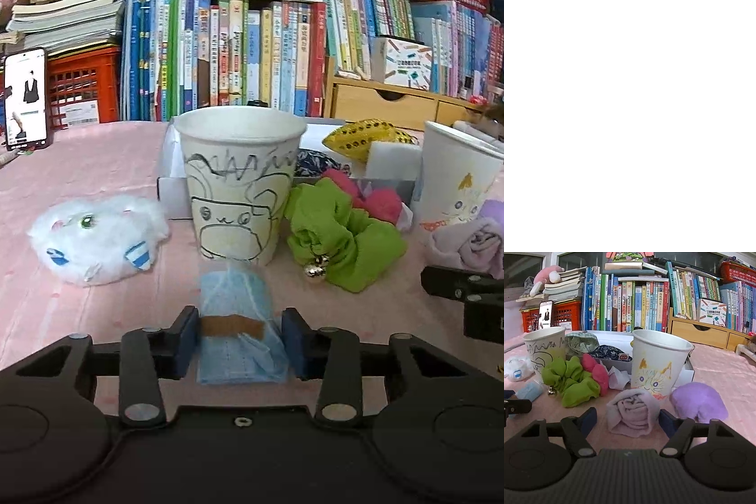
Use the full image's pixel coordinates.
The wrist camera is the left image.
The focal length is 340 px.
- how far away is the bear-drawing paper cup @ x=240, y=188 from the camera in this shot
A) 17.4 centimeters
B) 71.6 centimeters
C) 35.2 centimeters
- A
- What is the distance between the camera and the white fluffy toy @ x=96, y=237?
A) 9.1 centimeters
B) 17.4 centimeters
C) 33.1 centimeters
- B
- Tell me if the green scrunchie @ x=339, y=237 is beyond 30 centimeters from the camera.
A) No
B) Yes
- A
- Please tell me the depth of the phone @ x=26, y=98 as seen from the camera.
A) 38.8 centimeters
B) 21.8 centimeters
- A
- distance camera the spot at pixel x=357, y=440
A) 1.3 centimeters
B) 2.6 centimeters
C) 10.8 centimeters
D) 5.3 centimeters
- D
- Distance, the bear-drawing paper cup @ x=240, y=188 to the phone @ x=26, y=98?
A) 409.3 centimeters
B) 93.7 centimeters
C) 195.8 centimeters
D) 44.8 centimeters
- D
